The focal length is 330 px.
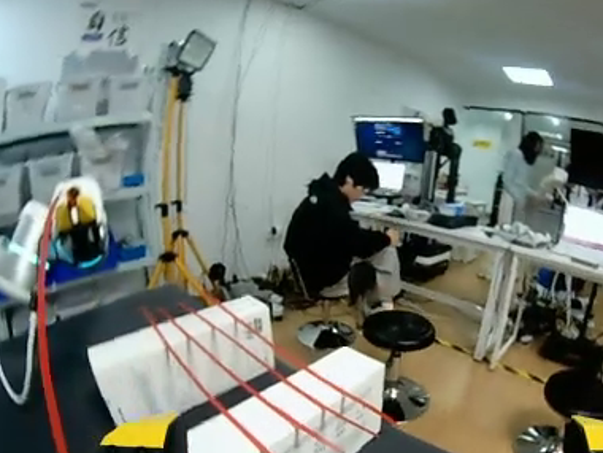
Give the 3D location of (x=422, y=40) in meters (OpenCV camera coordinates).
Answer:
(1.288, -2.284, 3.384)

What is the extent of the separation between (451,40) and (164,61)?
3.087m

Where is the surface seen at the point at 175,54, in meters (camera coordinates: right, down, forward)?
(-0.800, -1.031, 1.724)

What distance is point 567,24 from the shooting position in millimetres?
1851

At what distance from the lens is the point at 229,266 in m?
2.927

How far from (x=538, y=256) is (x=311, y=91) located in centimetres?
266.4

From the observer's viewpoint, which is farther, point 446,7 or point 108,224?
point 446,7

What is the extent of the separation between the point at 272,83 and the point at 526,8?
7.691 ft

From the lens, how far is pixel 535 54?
2776 millimetres

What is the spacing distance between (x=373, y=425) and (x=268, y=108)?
2.943 metres

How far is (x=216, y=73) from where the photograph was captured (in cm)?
253.4

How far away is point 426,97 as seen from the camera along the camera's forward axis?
4.612 m

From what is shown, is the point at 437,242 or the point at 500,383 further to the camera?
the point at 437,242

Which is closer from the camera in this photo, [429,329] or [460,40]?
[429,329]

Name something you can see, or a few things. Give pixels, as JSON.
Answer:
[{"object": "red strand", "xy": [43, 350]}]

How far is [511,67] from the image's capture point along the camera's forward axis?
341.8 cm

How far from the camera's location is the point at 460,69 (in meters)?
4.118

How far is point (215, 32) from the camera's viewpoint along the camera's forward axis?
2.421 meters
